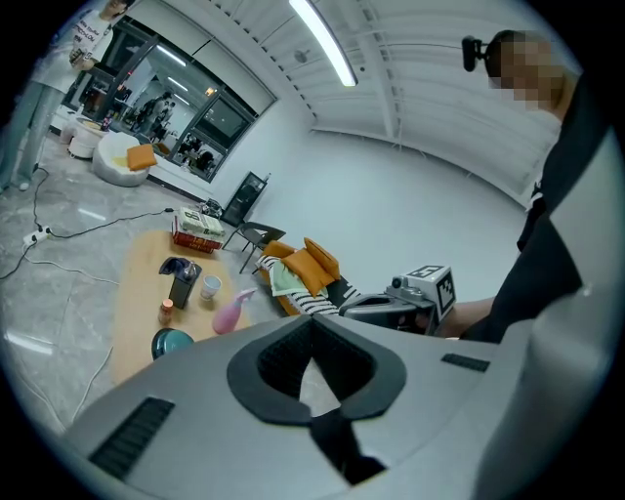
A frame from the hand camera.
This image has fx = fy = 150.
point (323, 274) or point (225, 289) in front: Point (225, 289).
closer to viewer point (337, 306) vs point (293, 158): Point (337, 306).
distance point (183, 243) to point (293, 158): 9.9 ft.
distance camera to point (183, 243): 2.1 ft.
